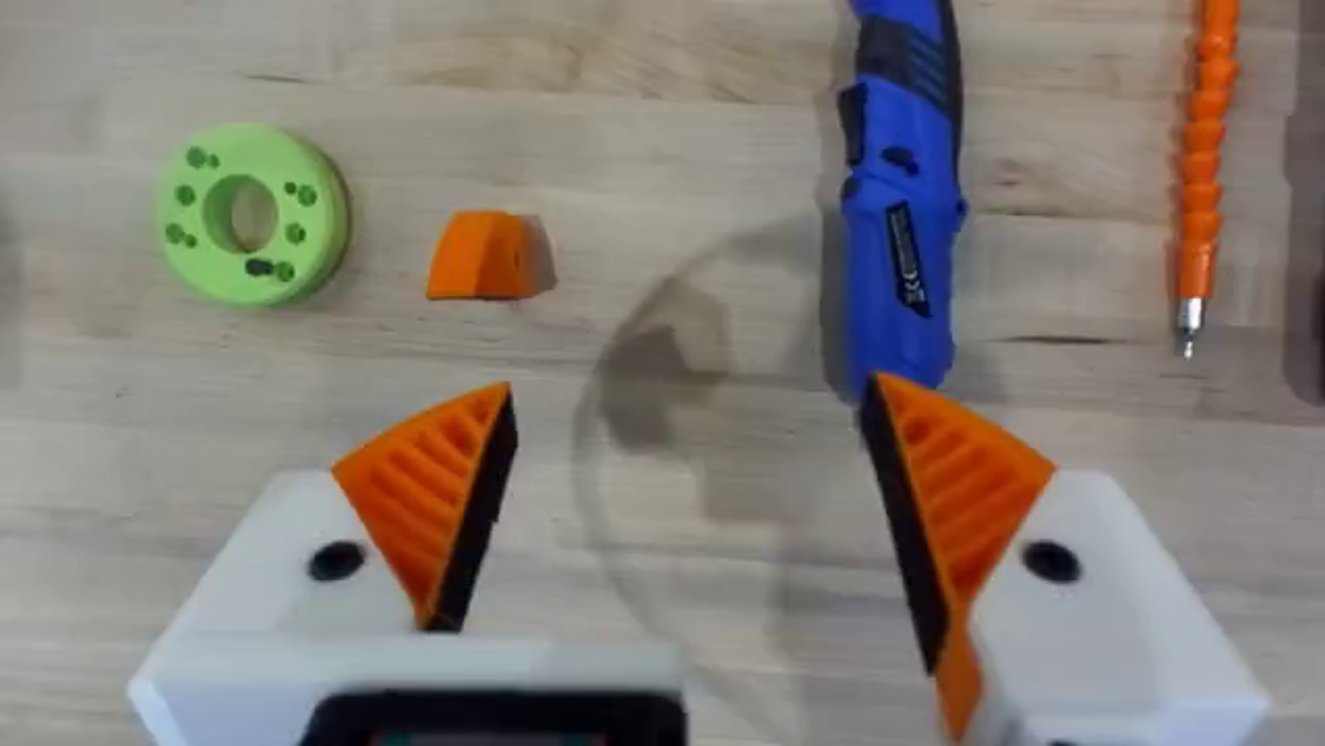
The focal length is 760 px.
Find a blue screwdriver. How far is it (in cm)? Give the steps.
Pixel: (903, 197)
Endpoints: (842, 201), (964, 200)
Span in the image = sqrt((964 - 842)**2 + (201 - 200)**2) = 122 px
Physical span ~ 5.4 cm
Depth = focal length * physical span / span in the image = 760 * 5.4 / 122 = 33.6 cm
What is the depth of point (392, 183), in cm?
38.1
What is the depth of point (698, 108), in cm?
37.1
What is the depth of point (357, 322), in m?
0.387
